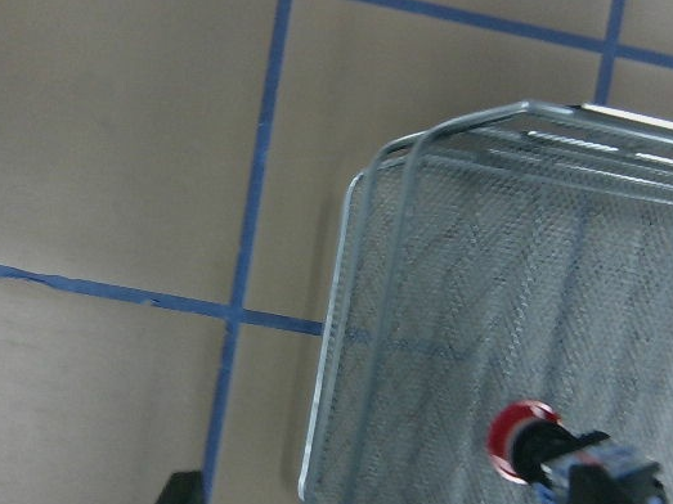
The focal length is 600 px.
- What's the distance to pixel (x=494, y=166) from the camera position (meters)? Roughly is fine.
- Approximately 0.42 meters
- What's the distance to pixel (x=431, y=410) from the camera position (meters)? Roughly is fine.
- Approximately 0.42 meters
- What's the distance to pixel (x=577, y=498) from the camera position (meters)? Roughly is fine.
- Approximately 0.14 meters
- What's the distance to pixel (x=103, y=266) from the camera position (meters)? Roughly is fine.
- Approximately 0.42 meters
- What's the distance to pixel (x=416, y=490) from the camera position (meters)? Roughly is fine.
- Approximately 0.42 meters
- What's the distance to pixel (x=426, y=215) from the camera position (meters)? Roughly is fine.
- Approximately 0.42 meters
